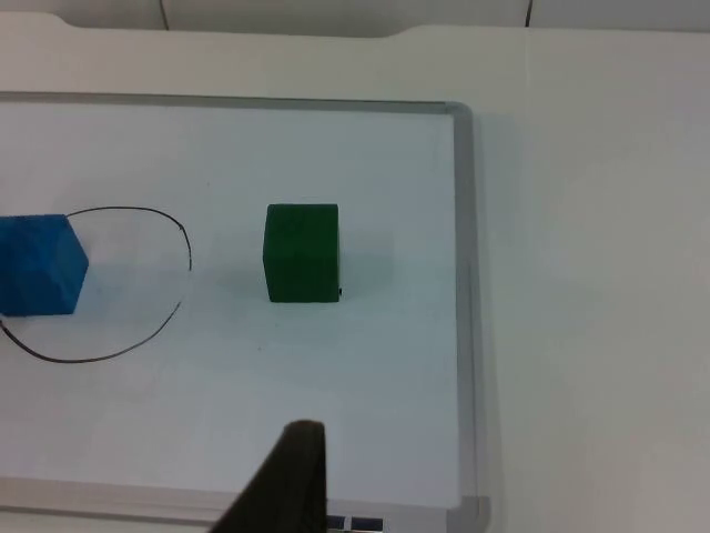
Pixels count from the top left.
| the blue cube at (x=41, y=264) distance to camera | 431 millimeters |
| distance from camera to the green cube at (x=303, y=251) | 431 millimeters |
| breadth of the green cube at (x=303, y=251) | 48 millimeters |
